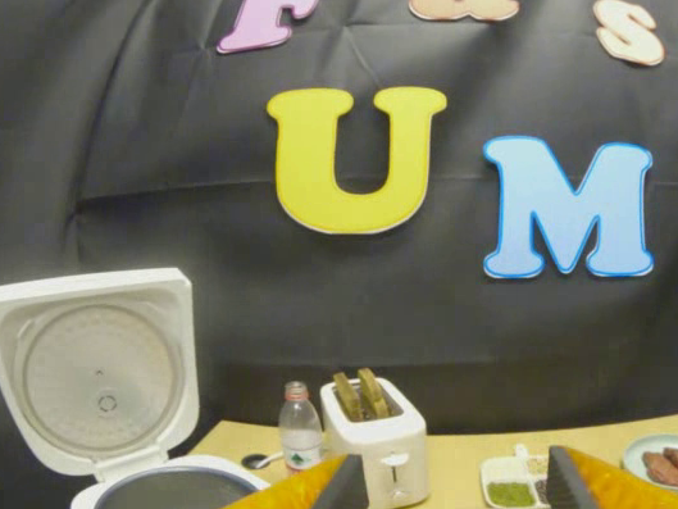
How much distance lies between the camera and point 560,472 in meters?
0.104

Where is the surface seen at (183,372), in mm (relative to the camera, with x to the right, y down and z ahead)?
(-209, 163, 485)

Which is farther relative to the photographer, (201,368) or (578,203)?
(201,368)

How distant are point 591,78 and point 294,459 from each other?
3.387 feet

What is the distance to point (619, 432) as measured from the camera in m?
0.647

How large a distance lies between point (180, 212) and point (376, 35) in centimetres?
60.3

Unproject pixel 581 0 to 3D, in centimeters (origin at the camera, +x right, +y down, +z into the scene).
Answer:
(51.9, -73.9, 69.1)

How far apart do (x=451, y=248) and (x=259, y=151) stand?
457mm

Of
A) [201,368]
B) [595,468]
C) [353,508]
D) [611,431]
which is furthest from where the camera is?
[201,368]

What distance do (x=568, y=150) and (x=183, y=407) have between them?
2.820 ft

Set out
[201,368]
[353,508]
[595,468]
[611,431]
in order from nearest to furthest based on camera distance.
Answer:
[595,468]
[353,508]
[611,431]
[201,368]

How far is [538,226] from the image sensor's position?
0.747 metres

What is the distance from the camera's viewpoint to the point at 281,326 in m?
0.839

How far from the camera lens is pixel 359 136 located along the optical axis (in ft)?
2.636

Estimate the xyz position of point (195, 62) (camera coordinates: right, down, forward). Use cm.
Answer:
(-38.6, -52.3, 86.2)

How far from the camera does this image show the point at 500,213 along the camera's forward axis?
760 millimetres

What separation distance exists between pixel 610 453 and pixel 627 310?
0.354m

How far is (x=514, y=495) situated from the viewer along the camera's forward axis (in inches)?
19.99

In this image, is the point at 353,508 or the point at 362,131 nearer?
the point at 353,508

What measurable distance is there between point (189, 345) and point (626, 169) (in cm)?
88.1

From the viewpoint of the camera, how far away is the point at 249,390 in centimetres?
87.2

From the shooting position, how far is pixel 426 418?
0.806 meters

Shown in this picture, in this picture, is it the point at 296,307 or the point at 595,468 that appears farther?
the point at 296,307
